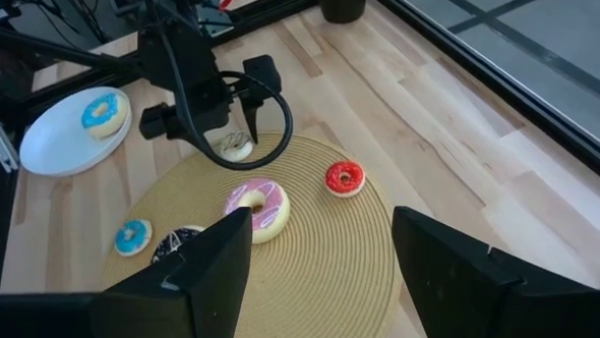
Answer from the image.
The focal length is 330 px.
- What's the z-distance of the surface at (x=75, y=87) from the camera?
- 64.5 centimeters
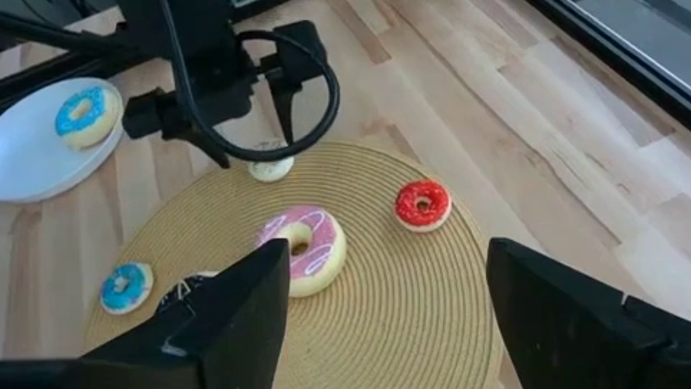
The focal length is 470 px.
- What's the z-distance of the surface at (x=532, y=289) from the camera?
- 8.8 centimeters
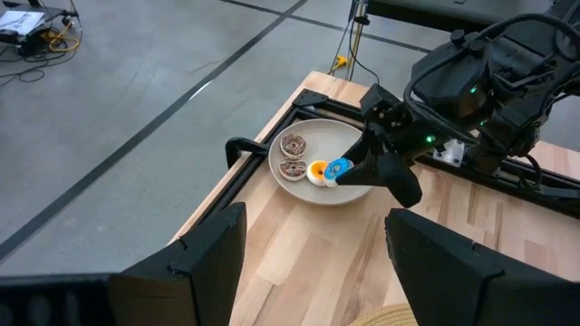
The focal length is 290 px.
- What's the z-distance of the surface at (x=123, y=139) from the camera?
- 173.7 centimeters
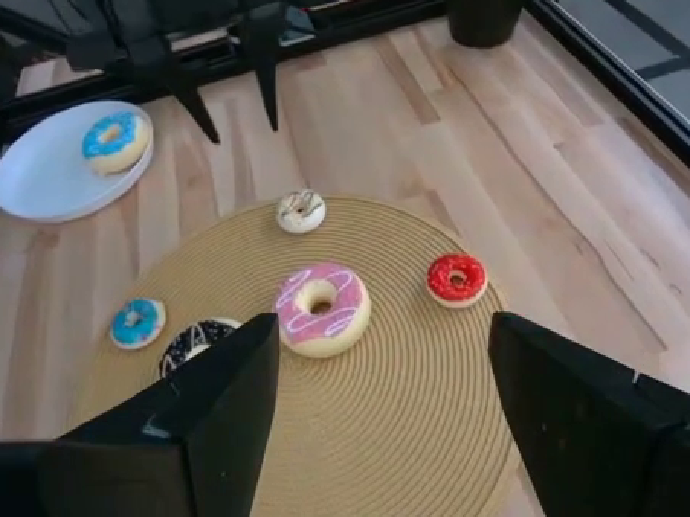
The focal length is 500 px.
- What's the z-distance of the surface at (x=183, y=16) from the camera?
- 32.3 centimeters
